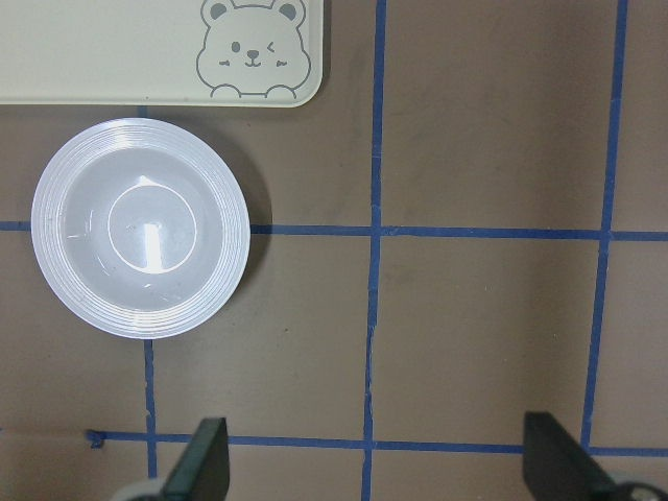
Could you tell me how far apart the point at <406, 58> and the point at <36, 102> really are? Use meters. 0.382
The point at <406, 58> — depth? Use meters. 0.483
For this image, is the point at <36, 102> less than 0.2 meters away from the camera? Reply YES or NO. NO
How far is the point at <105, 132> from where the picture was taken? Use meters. 0.470
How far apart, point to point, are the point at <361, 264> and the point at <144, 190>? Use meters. 0.240
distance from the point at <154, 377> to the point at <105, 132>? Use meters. 0.266
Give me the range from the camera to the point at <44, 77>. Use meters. 0.494
